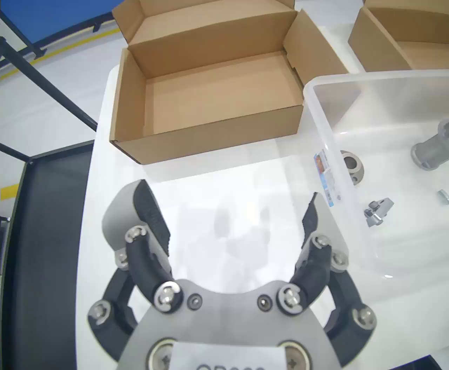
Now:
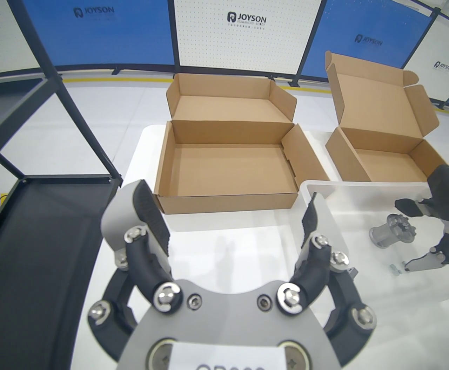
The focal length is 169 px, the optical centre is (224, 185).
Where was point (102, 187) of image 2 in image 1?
hidden
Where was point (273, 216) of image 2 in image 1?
[275, 146]
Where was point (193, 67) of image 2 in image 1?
out of view
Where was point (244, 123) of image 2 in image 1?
[225, 25]
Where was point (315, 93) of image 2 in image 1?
out of view
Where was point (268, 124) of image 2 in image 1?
[260, 20]
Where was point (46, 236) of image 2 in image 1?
[61, 209]
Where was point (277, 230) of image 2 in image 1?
[281, 164]
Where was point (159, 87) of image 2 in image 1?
hidden
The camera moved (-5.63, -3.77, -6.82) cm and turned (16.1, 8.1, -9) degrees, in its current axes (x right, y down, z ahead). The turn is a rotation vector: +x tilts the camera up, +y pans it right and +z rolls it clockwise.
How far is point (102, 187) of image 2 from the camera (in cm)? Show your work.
In image 1: hidden, so can't triangulate
Estimated depth ≈ 56.0 cm
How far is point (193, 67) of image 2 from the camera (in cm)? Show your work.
In image 1: out of view, so can't triangulate
Estimated depth ≈ 174.7 cm
